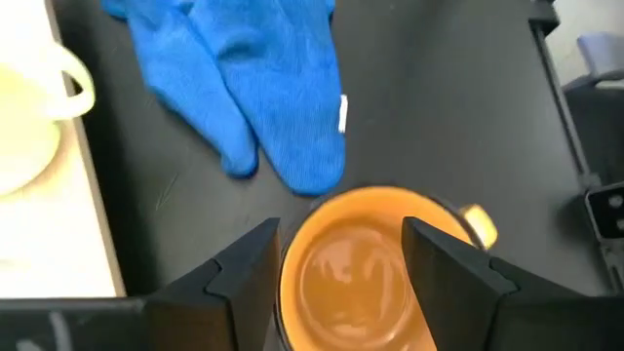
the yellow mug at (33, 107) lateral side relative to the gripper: Left.
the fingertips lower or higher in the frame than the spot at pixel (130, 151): Lower.
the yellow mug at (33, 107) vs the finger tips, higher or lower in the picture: Higher.
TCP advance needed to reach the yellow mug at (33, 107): 104 mm.
